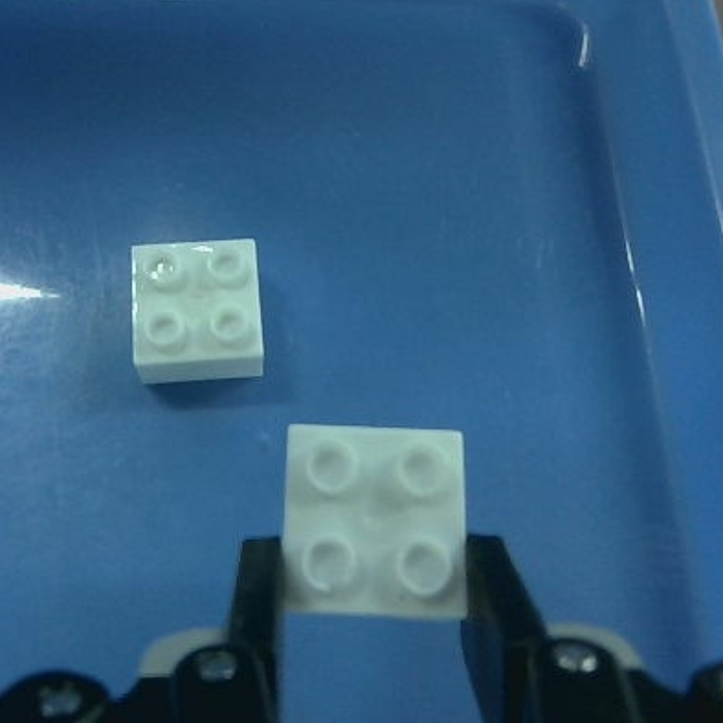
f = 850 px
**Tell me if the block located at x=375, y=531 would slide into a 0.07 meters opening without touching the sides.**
yep

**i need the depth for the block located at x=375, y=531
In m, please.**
0.148 meters

